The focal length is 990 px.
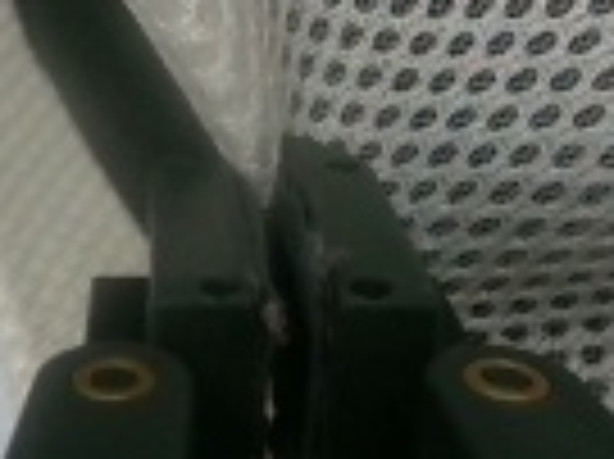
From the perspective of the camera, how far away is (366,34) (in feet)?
0.440

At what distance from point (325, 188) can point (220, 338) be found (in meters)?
0.024

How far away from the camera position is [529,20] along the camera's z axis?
13.0 cm

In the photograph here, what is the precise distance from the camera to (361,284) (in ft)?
0.270

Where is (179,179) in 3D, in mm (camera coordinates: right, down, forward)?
(-14, -5, 103)

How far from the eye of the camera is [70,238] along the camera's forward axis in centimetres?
16.2

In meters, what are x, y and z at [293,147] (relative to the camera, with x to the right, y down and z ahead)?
(-0.002, -0.009, 0.113)

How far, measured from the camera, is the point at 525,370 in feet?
0.253

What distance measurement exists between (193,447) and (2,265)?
10.2 centimetres

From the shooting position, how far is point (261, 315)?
8.1cm

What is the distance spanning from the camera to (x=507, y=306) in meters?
0.140

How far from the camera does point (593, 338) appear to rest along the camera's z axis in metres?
0.140

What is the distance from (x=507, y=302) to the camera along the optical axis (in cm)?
14.0

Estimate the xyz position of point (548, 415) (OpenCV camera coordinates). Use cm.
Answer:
(1.6, 1.3, 7.2)

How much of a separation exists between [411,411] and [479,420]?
0.011 m

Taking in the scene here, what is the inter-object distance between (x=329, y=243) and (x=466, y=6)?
0.188ft
